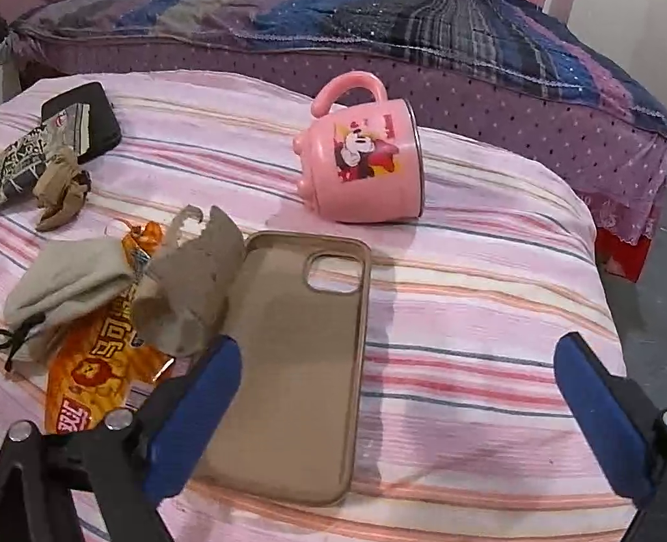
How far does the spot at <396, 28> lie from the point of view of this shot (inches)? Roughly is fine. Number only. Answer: 28
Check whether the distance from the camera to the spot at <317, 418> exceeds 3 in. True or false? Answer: true
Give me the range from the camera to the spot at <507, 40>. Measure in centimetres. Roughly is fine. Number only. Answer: 71
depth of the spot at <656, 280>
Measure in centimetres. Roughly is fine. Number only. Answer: 94
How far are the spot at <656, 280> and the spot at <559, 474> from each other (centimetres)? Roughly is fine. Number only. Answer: 120
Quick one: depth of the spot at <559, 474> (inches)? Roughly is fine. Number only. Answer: 5
